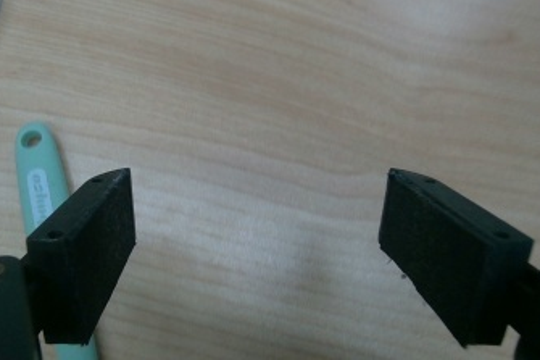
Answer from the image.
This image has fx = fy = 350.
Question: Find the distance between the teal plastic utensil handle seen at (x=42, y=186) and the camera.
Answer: 132 mm.

